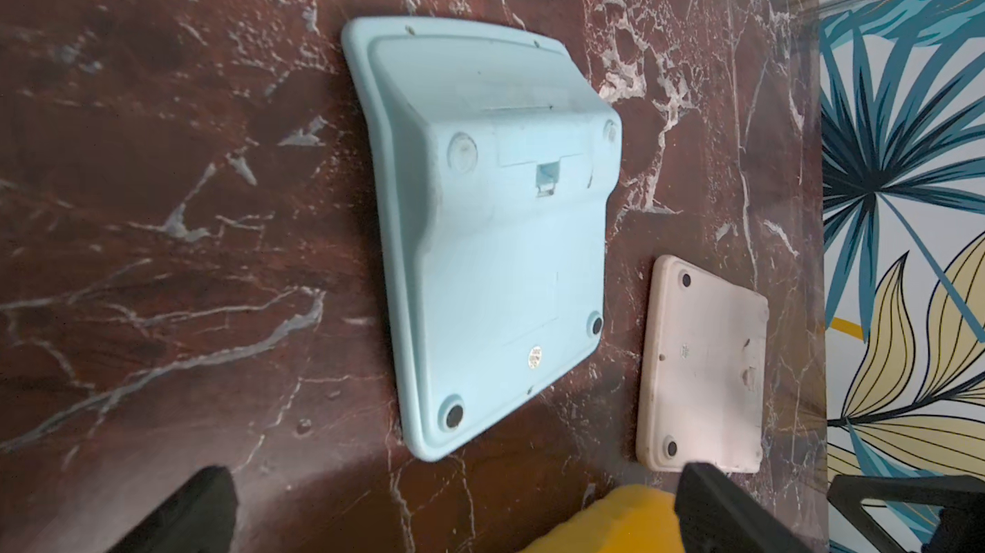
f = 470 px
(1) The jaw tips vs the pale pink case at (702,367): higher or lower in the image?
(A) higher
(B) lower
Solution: B
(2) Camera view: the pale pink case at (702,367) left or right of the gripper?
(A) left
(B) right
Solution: B
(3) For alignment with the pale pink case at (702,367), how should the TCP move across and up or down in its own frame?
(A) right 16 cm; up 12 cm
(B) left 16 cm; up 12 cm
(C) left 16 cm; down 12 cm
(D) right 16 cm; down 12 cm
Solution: D
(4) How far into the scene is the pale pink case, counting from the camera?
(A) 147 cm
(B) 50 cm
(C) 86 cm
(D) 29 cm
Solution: D
